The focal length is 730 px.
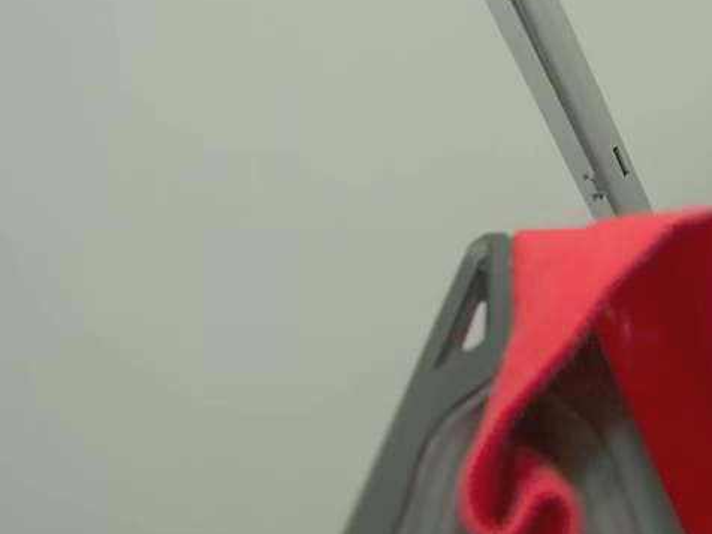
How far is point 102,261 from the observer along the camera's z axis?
579 mm

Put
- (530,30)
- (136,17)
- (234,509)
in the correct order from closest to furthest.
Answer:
1. (136,17)
2. (234,509)
3. (530,30)

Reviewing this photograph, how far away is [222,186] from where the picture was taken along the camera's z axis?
61.6 cm

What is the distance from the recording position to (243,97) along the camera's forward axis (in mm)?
614

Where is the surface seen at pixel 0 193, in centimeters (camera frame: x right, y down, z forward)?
(-23.8, -5.0, 54.2)

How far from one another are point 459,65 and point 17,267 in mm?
419

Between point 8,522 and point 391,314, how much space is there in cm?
33.9

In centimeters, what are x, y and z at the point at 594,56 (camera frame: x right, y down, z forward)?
(26.1, -23.4, 76.6)

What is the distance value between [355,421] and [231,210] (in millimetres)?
220

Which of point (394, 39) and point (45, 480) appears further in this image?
point (394, 39)

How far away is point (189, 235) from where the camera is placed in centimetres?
60.7

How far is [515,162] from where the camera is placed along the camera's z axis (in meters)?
0.742

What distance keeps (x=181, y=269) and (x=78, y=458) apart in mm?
160

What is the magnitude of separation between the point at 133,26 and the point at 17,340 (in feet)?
0.791

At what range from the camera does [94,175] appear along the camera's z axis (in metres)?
0.569

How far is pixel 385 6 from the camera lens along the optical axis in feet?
2.190

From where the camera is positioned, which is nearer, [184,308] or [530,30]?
[184,308]

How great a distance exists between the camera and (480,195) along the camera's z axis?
2.383 feet

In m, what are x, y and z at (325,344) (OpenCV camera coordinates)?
(-0.024, 0.069, 0.666)

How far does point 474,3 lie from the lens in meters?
0.712

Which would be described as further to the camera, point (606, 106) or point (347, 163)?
point (606, 106)

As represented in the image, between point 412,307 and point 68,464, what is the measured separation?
1.018ft

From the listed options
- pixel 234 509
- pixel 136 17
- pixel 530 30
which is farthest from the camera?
pixel 530 30
